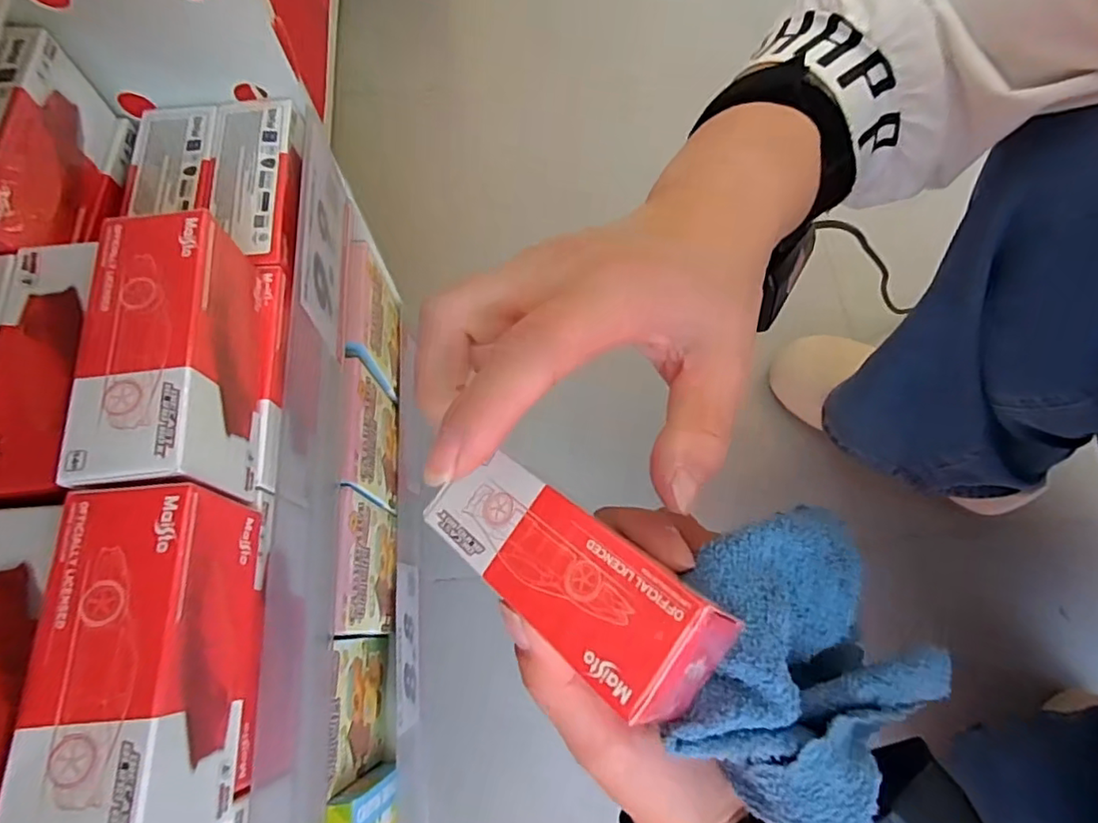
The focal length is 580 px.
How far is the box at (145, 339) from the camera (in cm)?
18.4
